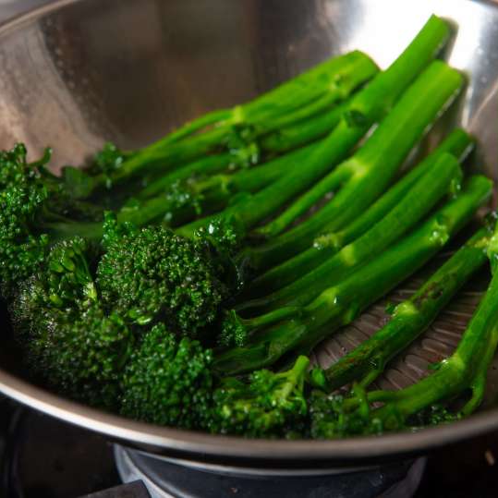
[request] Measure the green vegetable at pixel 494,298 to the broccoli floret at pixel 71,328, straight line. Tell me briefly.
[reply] roughly 0.152 meters
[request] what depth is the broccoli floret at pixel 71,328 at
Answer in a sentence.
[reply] The camera is 0.350 meters from the broccoli floret at pixel 71,328.
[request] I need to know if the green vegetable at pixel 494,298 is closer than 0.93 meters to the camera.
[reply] Yep.
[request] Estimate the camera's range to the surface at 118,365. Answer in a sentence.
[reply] The depth is 0.346 meters.
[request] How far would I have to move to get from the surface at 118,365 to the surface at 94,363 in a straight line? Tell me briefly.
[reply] Best guess: 0.008 meters.
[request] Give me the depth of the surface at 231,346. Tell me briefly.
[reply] About 0.370 meters from the camera.
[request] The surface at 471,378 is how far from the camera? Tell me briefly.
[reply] Close to 0.373 meters.
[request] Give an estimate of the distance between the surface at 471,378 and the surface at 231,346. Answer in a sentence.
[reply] It comes to 0.082 meters.
